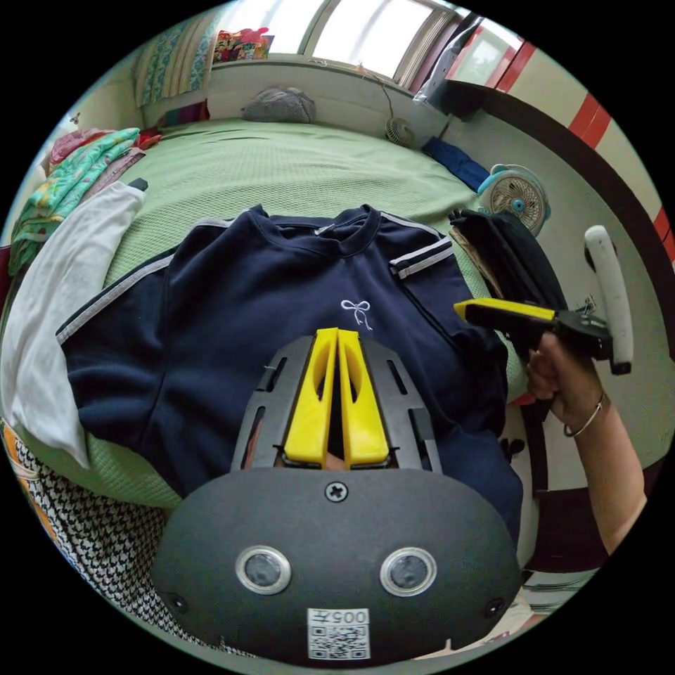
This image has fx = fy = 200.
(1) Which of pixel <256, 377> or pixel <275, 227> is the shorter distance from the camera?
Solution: Pixel <256, 377>.
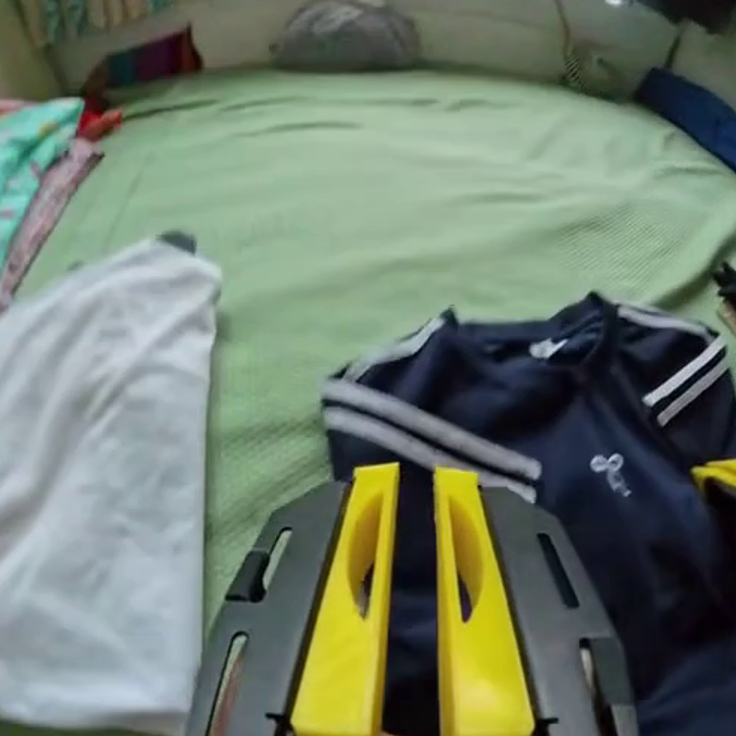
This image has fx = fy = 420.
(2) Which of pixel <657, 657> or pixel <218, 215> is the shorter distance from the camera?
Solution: Pixel <657, 657>.
